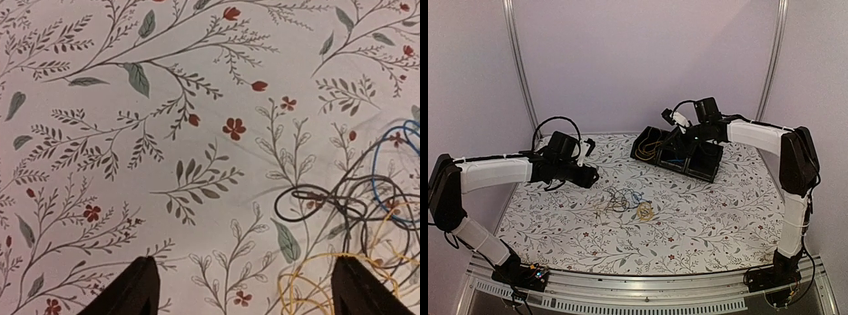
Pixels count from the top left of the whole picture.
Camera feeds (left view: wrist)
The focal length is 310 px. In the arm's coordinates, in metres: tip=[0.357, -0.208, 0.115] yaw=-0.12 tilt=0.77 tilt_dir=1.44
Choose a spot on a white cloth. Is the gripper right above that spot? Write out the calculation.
White cloth: at (93, 130)
Where the gripper would land: (244, 245)
Error right in the image ≈ -0.122 m
Error up in the image ≈ 0.082 m
Image right, in the arm's axes = (cos(yaw), sin(yaw)) = (cos(-0.12), sin(-0.12)) = (0.993, -0.120)
Image up, in the arm's axes = (-sin(yaw), cos(yaw)) = (0.120, 0.993)
Move = error right × image right + error up × image up = -0.122 × (0.993, -0.120) + 0.082 × (0.120, 0.993) = (-0.111, 0.096) m
New position = tip + move = (0.357, -0.208) + (-0.111, 0.096) = (0.246, -0.112) m
Distance to move = √((-0.111)² + 0.096²) = 0.147 m
Lined up (within 0.02 m)? 0.147 ≥ 0.02, so no
